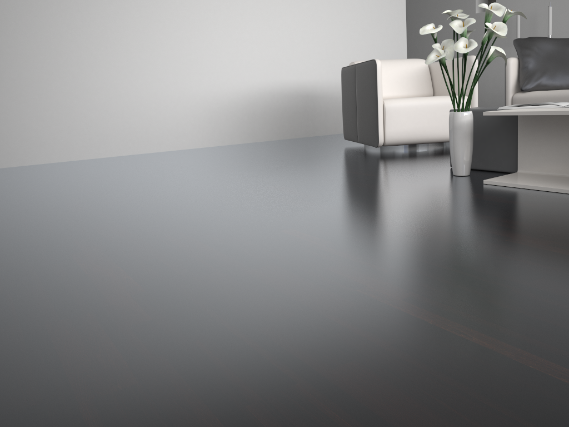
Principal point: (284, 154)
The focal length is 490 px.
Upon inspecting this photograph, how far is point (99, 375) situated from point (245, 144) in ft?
13.4

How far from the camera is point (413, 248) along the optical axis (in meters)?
1.30

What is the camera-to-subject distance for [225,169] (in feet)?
9.93

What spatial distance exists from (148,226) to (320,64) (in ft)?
13.1

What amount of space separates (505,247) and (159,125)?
3625 mm

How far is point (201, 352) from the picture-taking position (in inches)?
31.8

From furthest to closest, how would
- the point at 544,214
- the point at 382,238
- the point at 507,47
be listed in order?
the point at 507,47 → the point at 544,214 → the point at 382,238

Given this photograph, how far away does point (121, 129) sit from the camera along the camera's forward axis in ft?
13.9

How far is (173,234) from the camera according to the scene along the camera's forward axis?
155 centimetres

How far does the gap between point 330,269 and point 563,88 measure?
343cm

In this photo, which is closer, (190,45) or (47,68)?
(47,68)

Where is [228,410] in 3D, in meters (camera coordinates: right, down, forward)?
(-0.07, 0.34, 0.65)

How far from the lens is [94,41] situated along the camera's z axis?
4.07 m

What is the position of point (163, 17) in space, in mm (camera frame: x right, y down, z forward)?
(-1082, -1228, 4380)

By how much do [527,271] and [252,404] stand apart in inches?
28.8

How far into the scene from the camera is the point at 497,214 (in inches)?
63.0

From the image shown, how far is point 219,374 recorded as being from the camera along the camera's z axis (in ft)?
2.42

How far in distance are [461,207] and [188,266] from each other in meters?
1.01

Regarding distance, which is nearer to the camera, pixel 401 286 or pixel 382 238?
pixel 401 286

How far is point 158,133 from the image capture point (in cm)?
442

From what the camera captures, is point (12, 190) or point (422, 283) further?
point (12, 190)

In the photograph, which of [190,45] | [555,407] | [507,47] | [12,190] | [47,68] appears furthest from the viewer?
[507,47]

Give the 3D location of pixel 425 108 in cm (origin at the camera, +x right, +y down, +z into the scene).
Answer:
(98, -32, 340)
